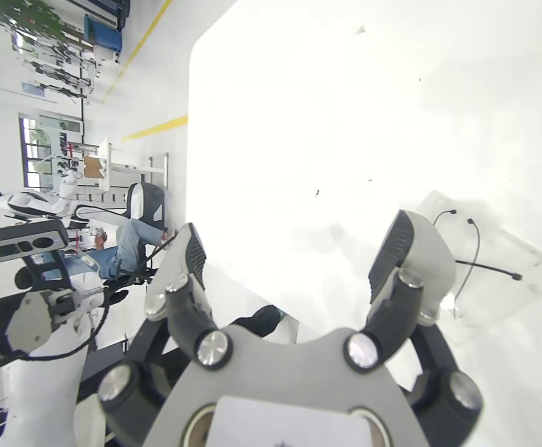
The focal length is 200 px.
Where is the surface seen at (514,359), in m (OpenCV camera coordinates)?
(0.202, 0.113, 0.148)

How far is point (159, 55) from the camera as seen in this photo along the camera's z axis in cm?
267.6

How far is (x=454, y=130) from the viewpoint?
6.35 inches

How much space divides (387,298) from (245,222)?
1.175 ft

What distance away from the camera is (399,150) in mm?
196

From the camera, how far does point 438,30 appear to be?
0.162 meters

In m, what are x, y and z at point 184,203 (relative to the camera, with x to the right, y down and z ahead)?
(-0.995, -0.250, 2.391)

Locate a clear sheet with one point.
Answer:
[510, 244]

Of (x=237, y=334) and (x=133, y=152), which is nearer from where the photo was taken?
(x=237, y=334)

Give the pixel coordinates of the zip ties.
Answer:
(478,244)

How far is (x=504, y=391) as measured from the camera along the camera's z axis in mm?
154

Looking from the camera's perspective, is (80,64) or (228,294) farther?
(80,64)

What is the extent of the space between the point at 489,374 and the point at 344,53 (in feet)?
1.225

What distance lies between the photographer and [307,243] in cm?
29.9

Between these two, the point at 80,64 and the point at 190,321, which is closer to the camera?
the point at 190,321

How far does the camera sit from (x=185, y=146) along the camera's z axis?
226.8 cm

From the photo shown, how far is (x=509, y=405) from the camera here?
15.3cm

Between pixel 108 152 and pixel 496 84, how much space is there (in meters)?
2.988

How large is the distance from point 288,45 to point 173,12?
3.196 meters
